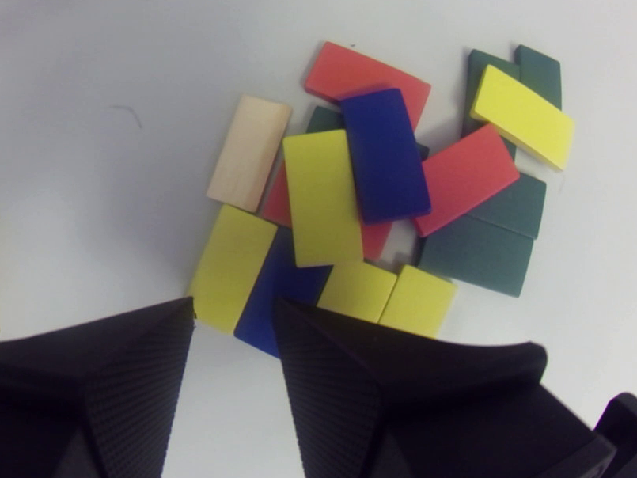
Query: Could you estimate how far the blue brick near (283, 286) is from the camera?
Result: Roughly 120 mm.
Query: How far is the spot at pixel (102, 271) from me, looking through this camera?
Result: Roughly 130 mm.
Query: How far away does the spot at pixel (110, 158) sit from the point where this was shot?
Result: Roughly 130 mm.
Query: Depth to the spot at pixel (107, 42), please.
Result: Roughly 131 mm.
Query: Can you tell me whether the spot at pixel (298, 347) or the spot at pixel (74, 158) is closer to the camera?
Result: The spot at pixel (298, 347).
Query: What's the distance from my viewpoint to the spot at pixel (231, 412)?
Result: Roughly 126 mm.
